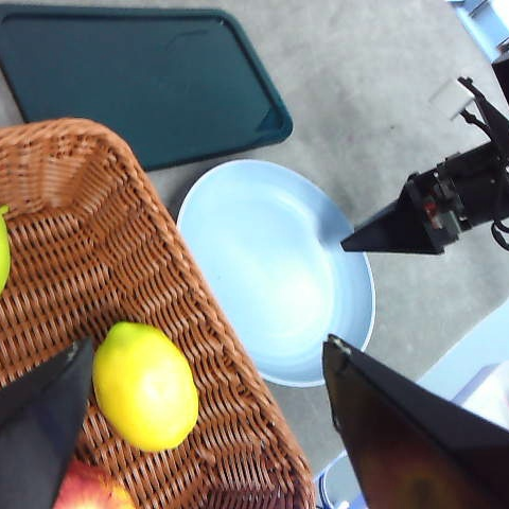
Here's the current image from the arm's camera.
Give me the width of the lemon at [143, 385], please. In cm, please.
7 cm
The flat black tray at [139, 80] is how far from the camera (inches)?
17 in
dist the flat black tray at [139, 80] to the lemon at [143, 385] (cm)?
29 cm
